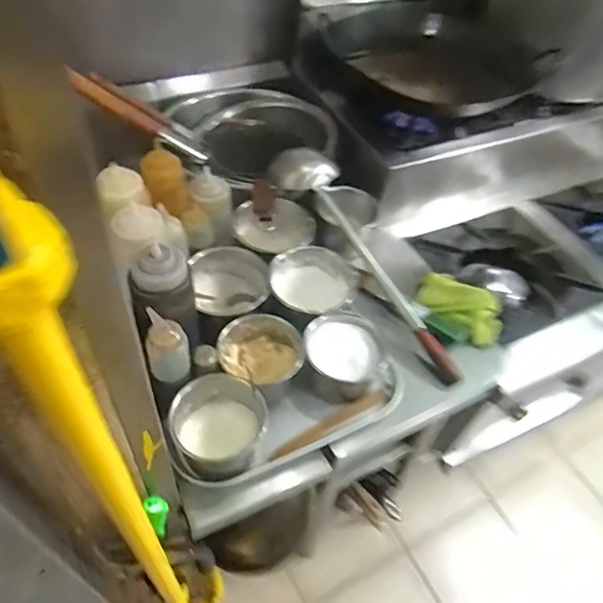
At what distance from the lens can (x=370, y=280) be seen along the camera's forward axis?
0.867 m

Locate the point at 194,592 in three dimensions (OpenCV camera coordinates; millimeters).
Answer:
(-232, 629, 1074)

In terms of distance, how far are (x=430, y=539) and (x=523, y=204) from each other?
900 mm

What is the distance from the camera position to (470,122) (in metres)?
1.019

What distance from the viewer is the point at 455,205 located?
3.543ft

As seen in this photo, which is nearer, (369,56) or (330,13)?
(330,13)

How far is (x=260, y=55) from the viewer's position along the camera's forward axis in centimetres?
105.6

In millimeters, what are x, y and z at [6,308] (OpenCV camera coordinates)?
(-116, 3, 195)

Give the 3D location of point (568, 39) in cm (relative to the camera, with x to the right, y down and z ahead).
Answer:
(54.9, -53.8, 102.0)

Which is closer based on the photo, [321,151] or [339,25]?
[321,151]

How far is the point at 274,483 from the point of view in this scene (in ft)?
2.202

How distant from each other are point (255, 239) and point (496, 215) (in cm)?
55.3

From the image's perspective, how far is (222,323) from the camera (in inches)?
28.89

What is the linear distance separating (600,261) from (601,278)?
3.8cm

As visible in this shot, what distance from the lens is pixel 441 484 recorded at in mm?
1425

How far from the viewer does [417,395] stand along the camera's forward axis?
2.513 feet

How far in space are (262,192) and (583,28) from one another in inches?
29.26

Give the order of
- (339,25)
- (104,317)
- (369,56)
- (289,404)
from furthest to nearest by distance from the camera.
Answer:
1. (369,56)
2. (339,25)
3. (289,404)
4. (104,317)

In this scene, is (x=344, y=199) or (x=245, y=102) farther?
(x=245, y=102)

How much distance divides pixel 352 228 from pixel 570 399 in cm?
63.6

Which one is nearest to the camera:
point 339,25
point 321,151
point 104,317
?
point 104,317

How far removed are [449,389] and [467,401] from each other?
3.3 cm

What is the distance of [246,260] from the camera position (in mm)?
782
